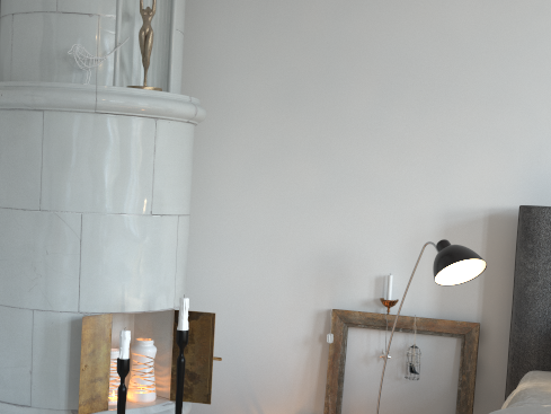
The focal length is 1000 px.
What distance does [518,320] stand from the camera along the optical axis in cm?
327

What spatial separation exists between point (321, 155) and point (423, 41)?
537mm

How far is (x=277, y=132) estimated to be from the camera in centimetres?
371

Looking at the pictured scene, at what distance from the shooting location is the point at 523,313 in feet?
10.7

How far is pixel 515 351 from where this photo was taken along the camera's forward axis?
10.8ft

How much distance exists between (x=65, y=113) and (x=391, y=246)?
124 centimetres

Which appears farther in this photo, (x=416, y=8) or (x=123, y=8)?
(x=416, y=8)

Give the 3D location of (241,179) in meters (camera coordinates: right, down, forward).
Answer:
(-0.13, -0.10, 3.75)

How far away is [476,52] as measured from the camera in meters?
3.48

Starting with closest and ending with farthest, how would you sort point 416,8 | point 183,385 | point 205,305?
point 183,385
point 416,8
point 205,305

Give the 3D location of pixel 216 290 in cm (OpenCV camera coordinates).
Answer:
(-22, 32, 379)

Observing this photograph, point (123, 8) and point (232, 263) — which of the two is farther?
point (232, 263)

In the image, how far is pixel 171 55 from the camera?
3359 millimetres

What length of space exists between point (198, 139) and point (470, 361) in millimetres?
1300

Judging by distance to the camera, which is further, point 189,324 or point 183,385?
point 189,324

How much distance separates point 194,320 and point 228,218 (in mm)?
542

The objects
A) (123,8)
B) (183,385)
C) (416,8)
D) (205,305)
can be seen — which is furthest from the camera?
(205,305)

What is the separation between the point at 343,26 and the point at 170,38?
25.8 inches

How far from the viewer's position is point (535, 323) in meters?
3.25

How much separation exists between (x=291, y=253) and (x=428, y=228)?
518 mm

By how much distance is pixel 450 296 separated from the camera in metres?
3.51

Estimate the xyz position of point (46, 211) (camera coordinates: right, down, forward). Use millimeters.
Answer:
(-719, 15, 3140)

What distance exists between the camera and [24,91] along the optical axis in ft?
10.2
